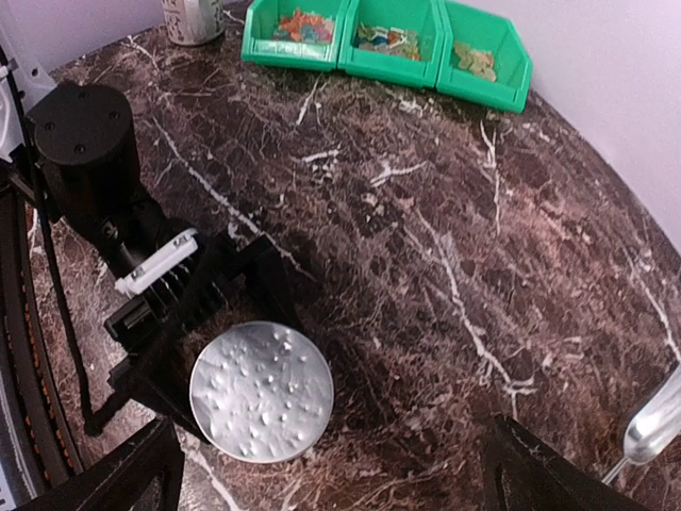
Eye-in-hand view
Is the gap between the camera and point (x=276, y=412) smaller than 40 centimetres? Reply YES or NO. YES
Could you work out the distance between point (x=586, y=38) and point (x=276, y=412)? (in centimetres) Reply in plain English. The real-world distance between point (x=586, y=38) and point (x=276, y=412) is approximately 59.5 centimetres.
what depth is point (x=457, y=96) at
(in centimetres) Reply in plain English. The z-distance from the camera to point (x=457, y=96) is 42.0 centimetres.
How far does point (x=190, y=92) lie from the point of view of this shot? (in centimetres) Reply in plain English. The range from the camera to point (x=190, y=92) is 39.9 centimetres.
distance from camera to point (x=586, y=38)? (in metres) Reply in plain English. From the viewpoint of this photo, point (x=586, y=38) is 0.371 metres away.
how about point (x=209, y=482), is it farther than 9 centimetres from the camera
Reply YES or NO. YES
